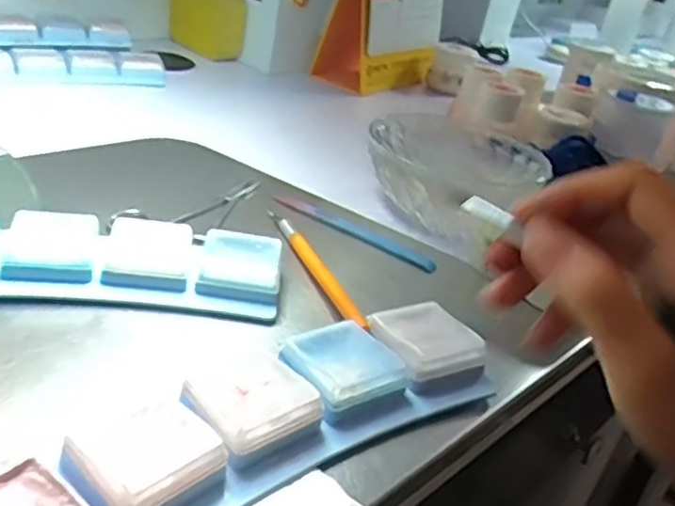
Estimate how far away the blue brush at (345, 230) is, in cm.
41.2
